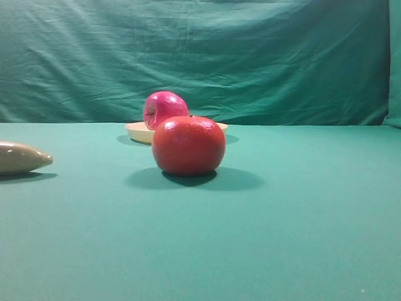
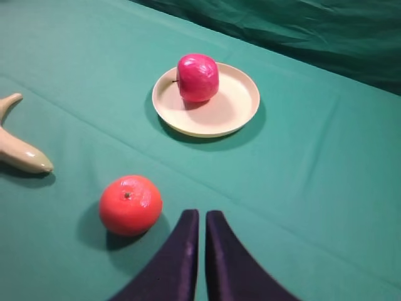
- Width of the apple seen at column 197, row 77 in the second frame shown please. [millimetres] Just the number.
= 67
